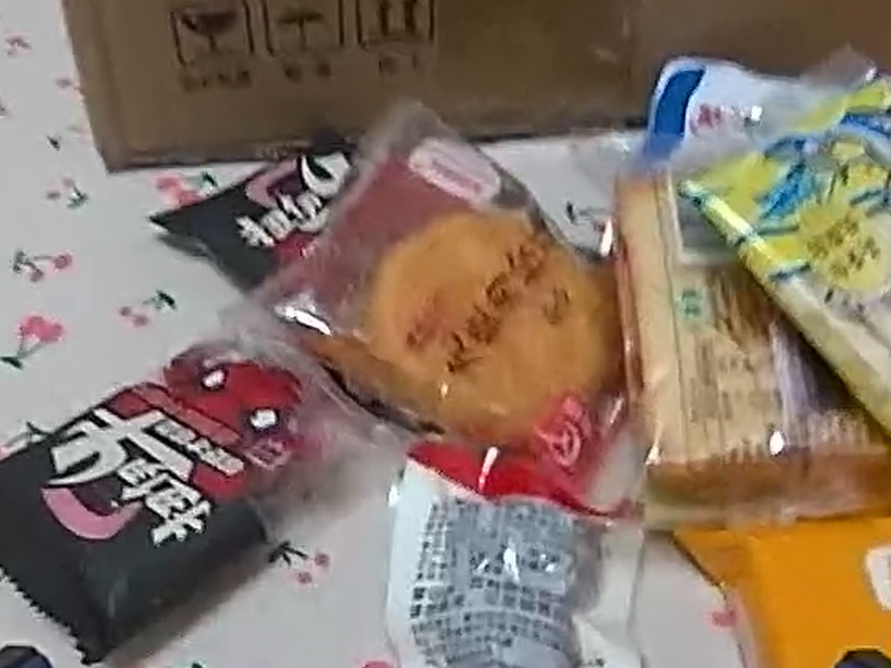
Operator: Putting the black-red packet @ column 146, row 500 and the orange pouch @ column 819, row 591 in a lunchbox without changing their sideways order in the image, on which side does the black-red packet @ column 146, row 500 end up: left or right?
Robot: left
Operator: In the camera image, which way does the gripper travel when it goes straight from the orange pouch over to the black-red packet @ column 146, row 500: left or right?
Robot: left
